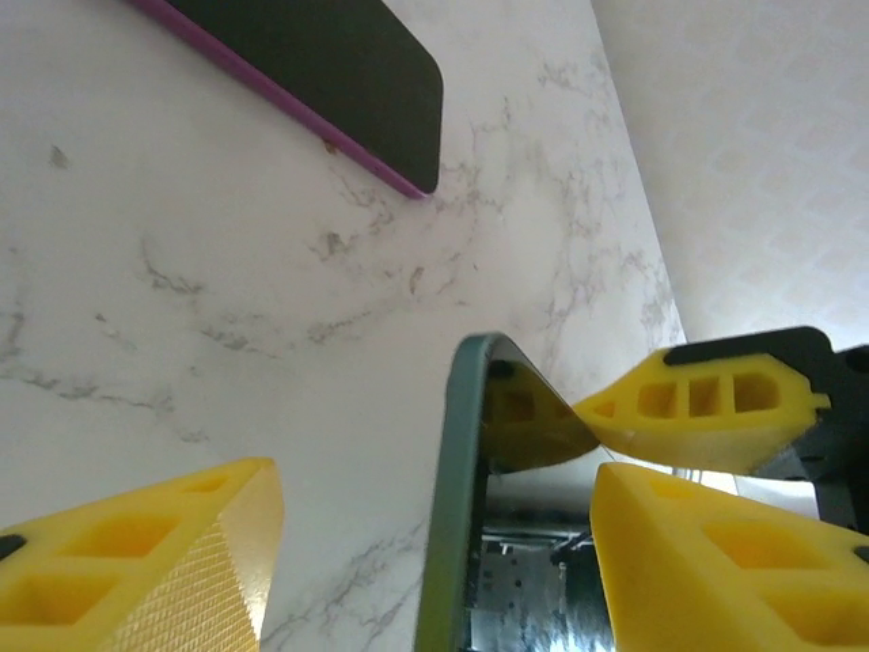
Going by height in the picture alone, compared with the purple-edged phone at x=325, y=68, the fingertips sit lower.
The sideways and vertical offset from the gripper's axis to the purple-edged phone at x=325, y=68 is 4.0 cm to the left and 6.0 cm up.
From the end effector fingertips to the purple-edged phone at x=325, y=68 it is 14.9 cm.
